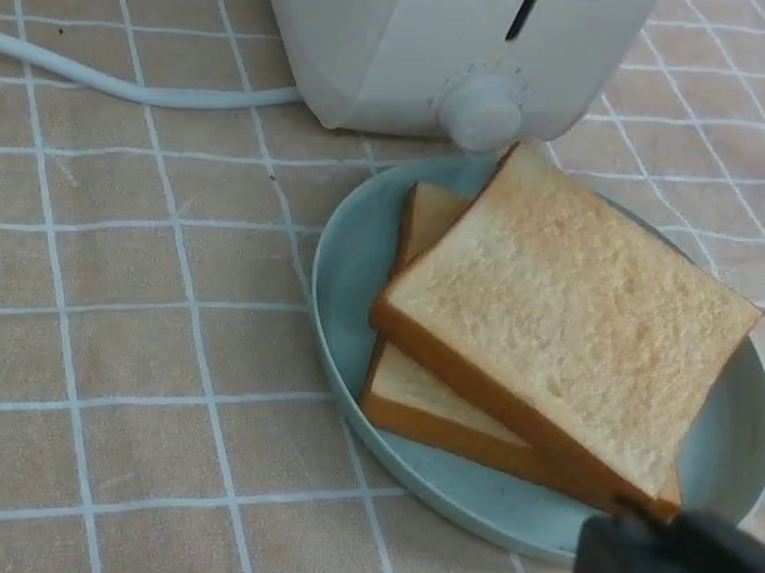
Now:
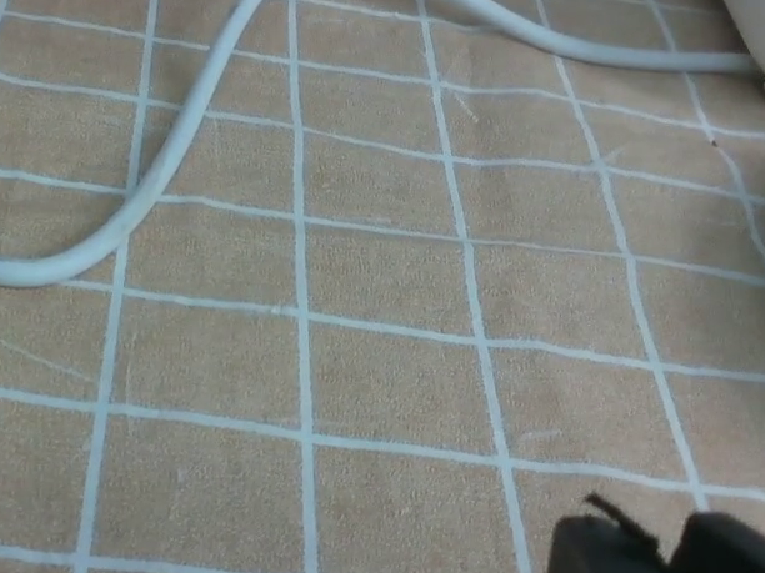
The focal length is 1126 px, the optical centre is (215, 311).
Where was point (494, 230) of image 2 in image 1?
[87, 293]
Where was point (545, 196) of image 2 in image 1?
[131, 251]
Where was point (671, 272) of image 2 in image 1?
[226, 312]
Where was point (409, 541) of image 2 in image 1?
out of view
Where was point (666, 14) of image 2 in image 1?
[242, 44]
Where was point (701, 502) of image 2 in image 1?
[235, 512]
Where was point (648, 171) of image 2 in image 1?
[215, 215]
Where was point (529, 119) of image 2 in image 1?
[120, 174]
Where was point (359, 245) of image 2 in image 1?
out of view
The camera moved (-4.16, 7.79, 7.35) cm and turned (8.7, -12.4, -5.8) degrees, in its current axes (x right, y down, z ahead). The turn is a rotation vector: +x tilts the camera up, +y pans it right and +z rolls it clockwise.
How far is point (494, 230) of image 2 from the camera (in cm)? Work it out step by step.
Same point in image 1: (87, 293)
Lens distortion: small
Without the rotation = (87, 293) rotated by (-8.7, 12.4, 5.8) degrees = (325, 465)
Parallax in y = 465 − 230 = 235 px
Pixels from centre = 465 − 311 = 154 px
Depth = (focal length × move down − pixels from centre × move ahead) ÷ parallax = (1126 × 7.79 − 154 × 7.35) ÷ 235 = (8771.54 − 1131.9) ÷ 235 = 7639.64 ÷ 235 = 32.5 cm
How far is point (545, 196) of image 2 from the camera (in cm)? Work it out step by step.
Same point in image 1: (131, 251)
Lens distortion: small
Without the rotation = (131, 251) rotated by (-8.7, 12.4, 5.8) degrees = (374, 427)
Parallax in y = 427 − 196 = 231 px
Pixels from centre = 427 − 311 = 116 px
Depth = (focal length × move down − pixels from centre × move ahead) ÷ parallax = (1126 × 7.79 − 116 × 7.35) ÷ 231 = (8771.54 − 852.6) ÷ 231 = 7918.94 ÷ 231 = 34.3 cm
